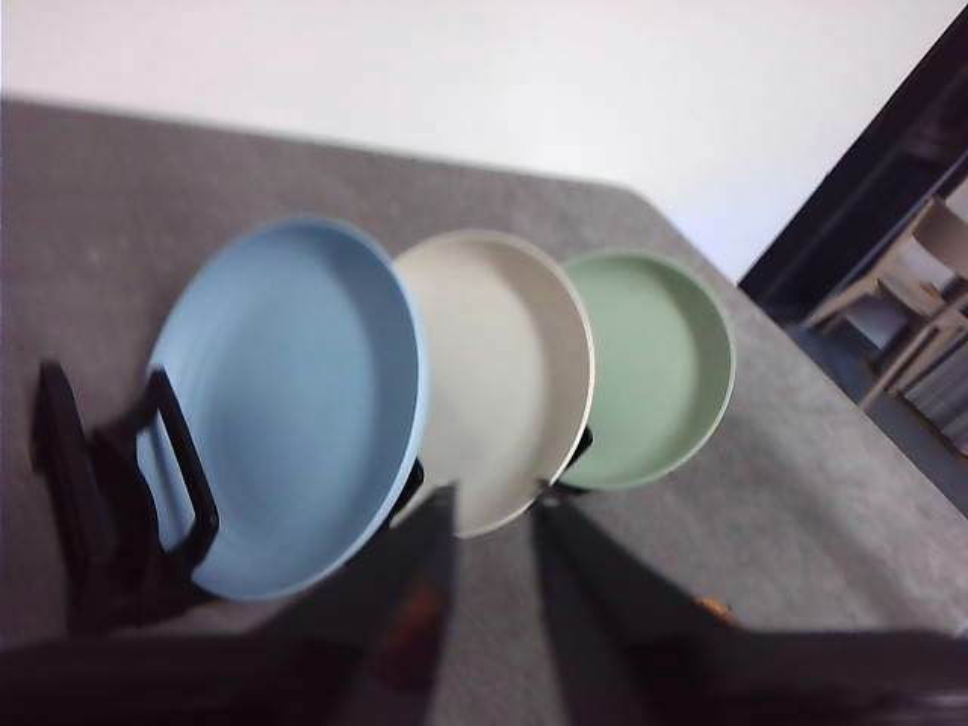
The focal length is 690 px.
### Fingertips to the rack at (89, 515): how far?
The rack at (89, 515) is 25.7 centimeters away.

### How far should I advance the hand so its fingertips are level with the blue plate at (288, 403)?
24.1 centimeters ahead.

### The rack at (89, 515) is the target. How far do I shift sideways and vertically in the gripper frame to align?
The alignment correction needed for the rack at (89, 515) in the gripper frame is 18.2 centimeters to the left and 10.0 centimeters down.

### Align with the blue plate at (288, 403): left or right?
Pretty sure it's left.

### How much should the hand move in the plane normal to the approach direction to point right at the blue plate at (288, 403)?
You'd move 11.7 centimeters to the left and 8.5 centimeters down.

